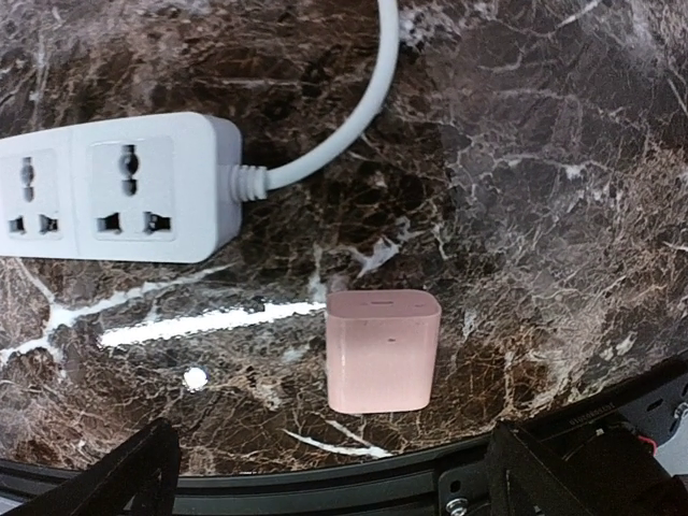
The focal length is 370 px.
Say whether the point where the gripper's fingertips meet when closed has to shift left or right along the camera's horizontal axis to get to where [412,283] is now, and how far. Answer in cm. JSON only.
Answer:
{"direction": "right", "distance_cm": 3.2}

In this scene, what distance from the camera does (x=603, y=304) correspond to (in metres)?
0.15

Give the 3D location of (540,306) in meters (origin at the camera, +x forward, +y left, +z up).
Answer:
(0.153, -0.096, -0.023)

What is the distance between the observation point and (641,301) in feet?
0.51

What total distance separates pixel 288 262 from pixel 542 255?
0.11 m

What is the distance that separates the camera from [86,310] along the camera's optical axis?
0.15m

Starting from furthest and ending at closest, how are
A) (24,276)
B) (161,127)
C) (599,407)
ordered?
(599,407) > (24,276) > (161,127)

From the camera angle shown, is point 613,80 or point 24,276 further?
point 24,276

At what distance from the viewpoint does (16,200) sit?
10.7 cm

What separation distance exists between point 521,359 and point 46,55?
10.72 inches

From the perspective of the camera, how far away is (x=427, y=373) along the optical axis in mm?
129

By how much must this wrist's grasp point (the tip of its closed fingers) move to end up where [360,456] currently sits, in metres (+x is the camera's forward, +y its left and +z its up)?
(0.081, -0.014, -0.052)

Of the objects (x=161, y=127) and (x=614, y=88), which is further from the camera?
(x=614, y=88)

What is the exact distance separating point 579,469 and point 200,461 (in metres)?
0.21

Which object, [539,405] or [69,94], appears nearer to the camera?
[69,94]

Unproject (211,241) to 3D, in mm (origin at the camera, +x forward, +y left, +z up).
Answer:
(112, 39, 5)

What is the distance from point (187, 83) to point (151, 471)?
133 millimetres

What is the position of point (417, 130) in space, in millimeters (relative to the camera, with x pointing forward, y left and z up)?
(133, -32, 49)

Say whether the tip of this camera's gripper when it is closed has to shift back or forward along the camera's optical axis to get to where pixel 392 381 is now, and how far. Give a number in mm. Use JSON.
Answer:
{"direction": "forward", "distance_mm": 36}

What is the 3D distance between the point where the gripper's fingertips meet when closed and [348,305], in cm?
5.3

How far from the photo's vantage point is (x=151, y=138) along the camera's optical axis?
0.10 metres

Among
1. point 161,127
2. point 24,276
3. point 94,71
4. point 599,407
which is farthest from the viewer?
point 599,407

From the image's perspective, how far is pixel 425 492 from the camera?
18.4 centimetres

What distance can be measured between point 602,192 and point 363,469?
0.608 feet

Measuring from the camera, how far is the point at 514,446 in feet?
0.26

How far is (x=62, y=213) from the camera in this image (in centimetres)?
10.9

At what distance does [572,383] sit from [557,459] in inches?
5.06
